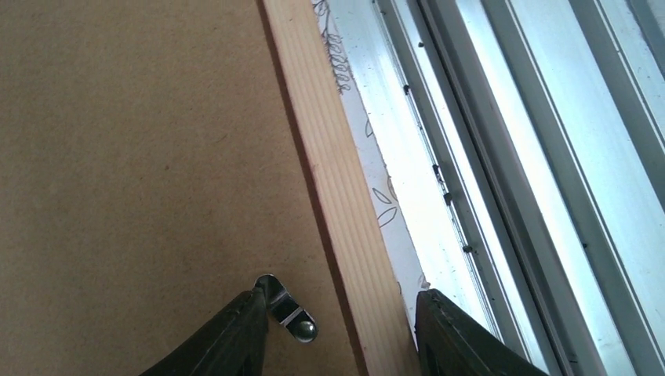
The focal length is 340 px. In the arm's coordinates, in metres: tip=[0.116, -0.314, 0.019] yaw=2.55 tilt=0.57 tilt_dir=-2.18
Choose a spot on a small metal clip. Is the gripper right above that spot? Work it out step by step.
Small metal clip: pixel (294, 319)
Going straight down, the gripper lands at: (340, 307)
Offset right in the picture ≈ -0.014 m
Offset up in the picture ≈ -0.003 m
Picture right, in the arm's axes = (cos(yaw), sin(yaw)) = (cos(2.55), sin(2.55)) = (-0.830, 0.558)
Picture up, in the arm's axes = (-sin(yaw), cos(yaw)) = (-0.558, -0.830)
Move = offset right * picture right + offset up * picture up = -0.014 * (-0.830, 0.558) + (-0.003) * (-0.558, -0.830) = (0.013, -0.005) m
Goal = tip + move = (0.116, -0.314) + (0.013, -0.005) = (0.129, -0.319) m
Length of the move = sqrt(0.013^2 + (-0.005)^2) = 0.014 m
Lined up (within 0.02 m)? 0.014 < 0.02, so yes
